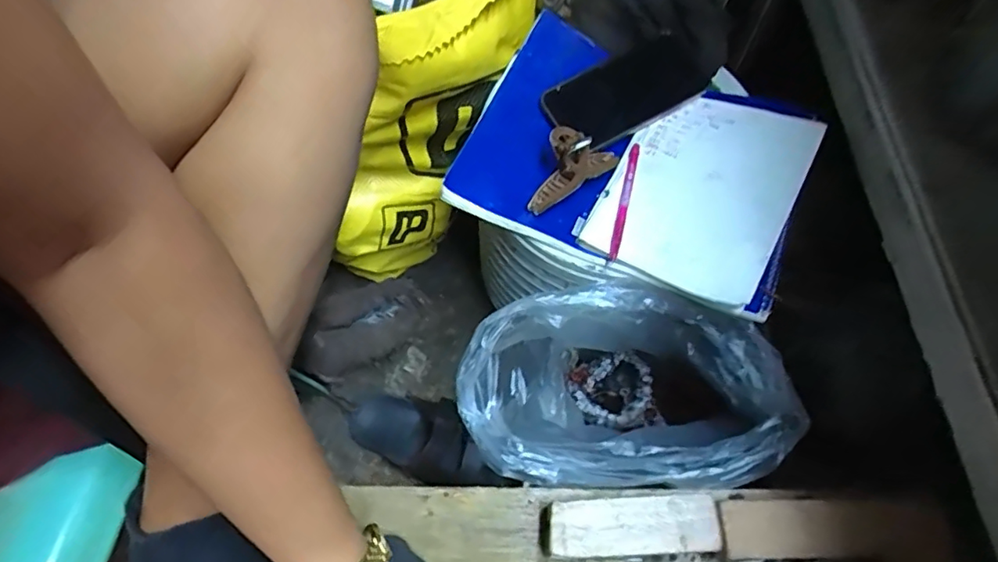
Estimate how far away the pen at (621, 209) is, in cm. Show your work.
Opposite edges: (636, 144), (612, 260)
Actual size parallel to the image plane ≈ 10.9 cm
Size in the image = √((636 − 612)² + (260 − 144)²) = 118 px
Focal length ≈ 580 px
Depth = focal length × actual size ÷ size in the image = 580 × 10.9 ÷ 118 = 53.6 cm
